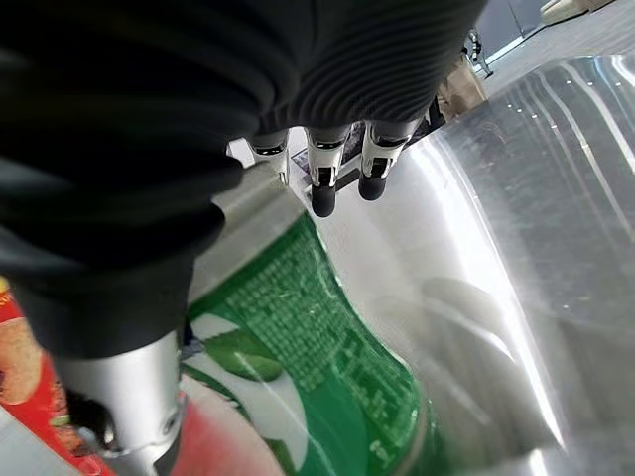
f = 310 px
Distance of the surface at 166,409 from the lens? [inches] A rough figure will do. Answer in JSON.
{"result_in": 3}
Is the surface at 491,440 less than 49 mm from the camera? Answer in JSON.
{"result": false}
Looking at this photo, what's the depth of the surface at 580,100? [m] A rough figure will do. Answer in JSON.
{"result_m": 0.26}
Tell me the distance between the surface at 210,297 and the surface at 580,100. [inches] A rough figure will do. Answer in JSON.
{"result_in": 13}
